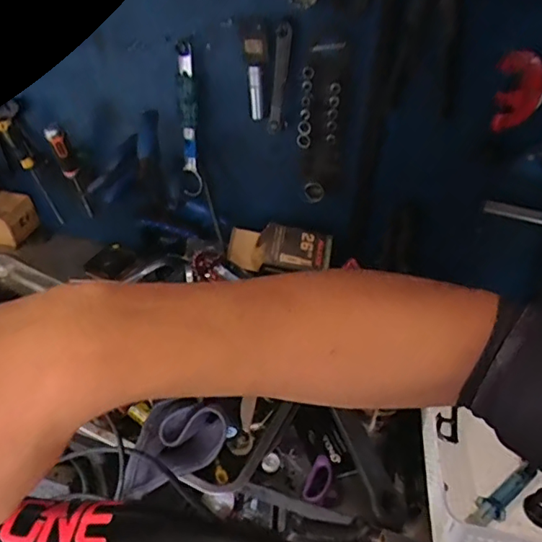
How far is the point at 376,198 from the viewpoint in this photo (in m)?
0.839

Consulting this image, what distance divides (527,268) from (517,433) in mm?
579

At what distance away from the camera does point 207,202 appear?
36.28 inches

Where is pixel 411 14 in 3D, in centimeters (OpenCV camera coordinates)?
(17.9, -32.6, 67.1)

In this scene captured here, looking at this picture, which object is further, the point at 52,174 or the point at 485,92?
the point at 52,174

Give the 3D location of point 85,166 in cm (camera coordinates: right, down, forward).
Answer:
(-36.6, -20.7, 103.8)

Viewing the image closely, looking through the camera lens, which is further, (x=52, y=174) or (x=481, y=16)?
(x=52, y=174)

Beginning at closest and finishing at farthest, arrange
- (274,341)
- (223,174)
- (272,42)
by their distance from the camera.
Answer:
1. (274,341)
2. (272,42)
3. (223,174)

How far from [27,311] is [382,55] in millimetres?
656

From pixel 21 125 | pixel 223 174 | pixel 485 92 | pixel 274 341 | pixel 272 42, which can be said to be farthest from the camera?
pixel 21 125

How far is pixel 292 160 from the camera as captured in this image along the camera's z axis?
2.731 ft

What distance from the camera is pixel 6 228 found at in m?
1.088

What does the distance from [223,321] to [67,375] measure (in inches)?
2.70

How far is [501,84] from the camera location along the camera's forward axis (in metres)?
0.690

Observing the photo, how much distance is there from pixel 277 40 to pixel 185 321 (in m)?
0.650

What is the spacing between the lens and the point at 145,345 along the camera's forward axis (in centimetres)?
21.5

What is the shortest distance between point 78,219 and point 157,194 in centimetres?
24.9

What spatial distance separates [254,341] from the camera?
238 mm

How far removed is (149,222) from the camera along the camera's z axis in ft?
3.321

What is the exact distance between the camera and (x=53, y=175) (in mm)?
1062

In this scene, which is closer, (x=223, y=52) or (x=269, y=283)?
(x=269, y=283)

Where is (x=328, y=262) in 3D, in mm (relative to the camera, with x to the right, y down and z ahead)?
(97, -14, 894)

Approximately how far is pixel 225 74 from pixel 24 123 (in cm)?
44.9
